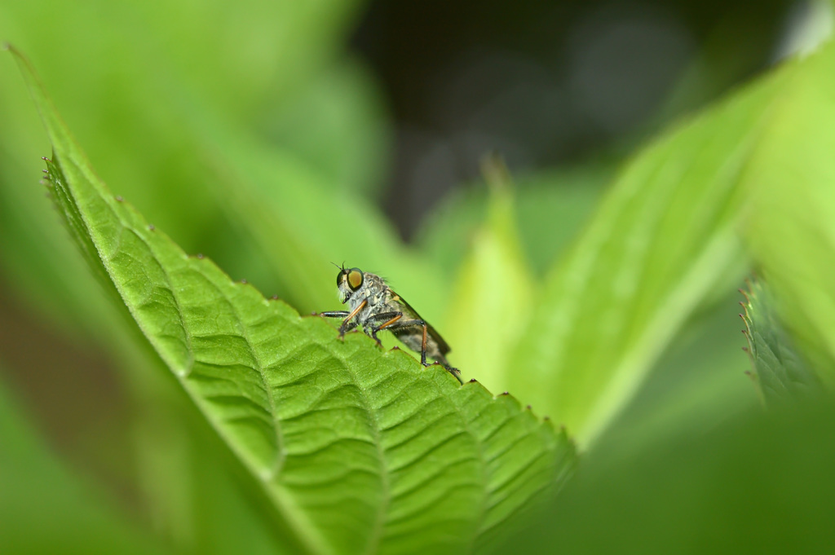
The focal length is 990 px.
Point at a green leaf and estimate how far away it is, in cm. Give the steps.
Location: (647, 263)
Opposite edges: (550, 413), (787, 66)
Apparent span = √((787 − 550)² + (413 − 66)²) = 420 px
Physical span ≈ 5.7 cm
Depth = focal length × physical span ÷ apparent span = 990 × 5.7 ÷ 420 = 13.4 cm
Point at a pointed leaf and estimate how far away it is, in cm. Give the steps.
Location: (775, 353)
Opposite edges: (750, 286), (795, 403)
Apparent span = √((795 − 750)² + (403 − 286)²) = 125 px
Physical span ≈ 1.3 cm
Depth = focal length × physical span ÷ apparent span = 990 × 1.3 ÷ 125 = 10.3 cm
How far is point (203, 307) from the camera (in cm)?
10.4
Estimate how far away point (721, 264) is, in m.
0.135
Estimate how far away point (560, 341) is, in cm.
13.6
